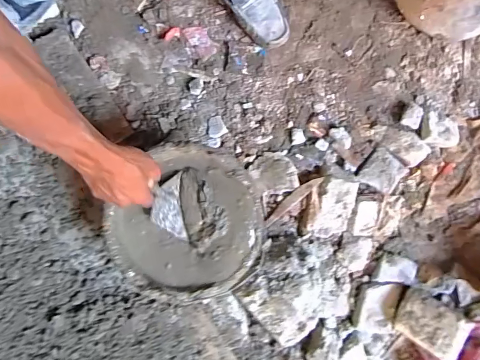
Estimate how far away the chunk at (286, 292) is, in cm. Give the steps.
Edges: (239, 301), (334, 247)
Actual size ~ 21.2 cm
Size in the image = sqrt((334 - 239)**2 + (301 - 247)**2) = 109 px
Focal length ~ 370 px
Depth = focal length * actual size / size in the image = 370 * 21.2 / 109 = 72.0 cm
